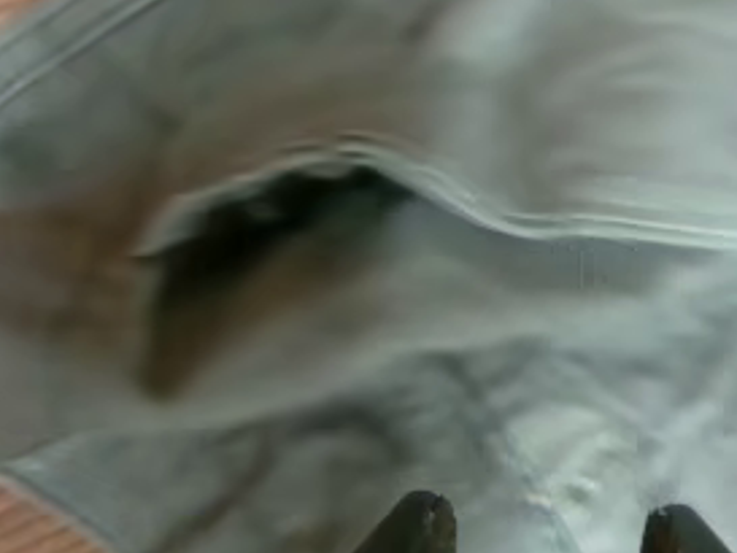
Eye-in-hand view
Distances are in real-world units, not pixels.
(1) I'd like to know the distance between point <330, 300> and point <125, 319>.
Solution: Around 0.054 m
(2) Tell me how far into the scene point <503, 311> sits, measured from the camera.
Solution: Around 0.240 m
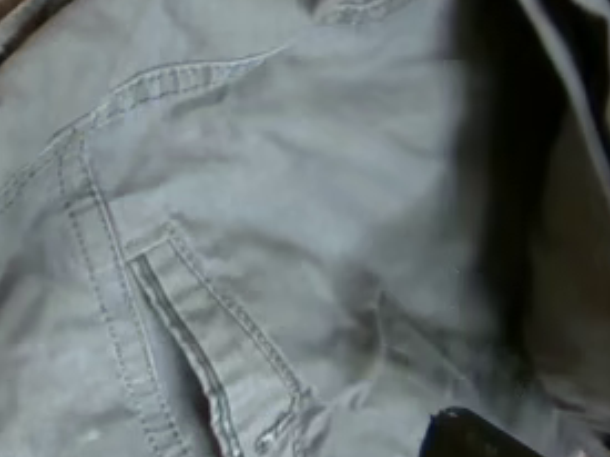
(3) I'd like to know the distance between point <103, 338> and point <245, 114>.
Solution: Around 0.081 m
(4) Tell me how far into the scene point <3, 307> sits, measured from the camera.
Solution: Around 0.195 m
